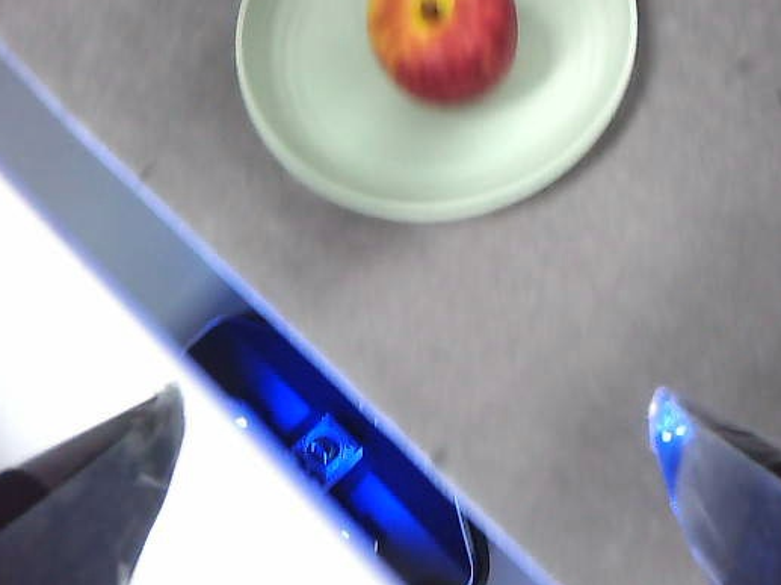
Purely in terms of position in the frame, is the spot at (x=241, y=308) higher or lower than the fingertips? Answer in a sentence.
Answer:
The spot at (x=241, y=308) is higher in the frame.
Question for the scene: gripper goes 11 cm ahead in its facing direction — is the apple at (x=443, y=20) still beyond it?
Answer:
yes
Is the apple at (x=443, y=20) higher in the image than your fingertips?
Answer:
Yes.
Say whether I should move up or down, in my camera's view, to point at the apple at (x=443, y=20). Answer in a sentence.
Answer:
That's a move up.
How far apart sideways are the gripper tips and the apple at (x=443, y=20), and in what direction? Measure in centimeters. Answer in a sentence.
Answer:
My estimate is 1.0 cm to the right.
